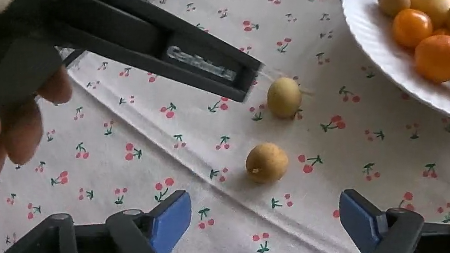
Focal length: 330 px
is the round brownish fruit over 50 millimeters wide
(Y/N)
N
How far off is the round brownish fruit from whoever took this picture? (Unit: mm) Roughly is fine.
Close to 198 millimeters.
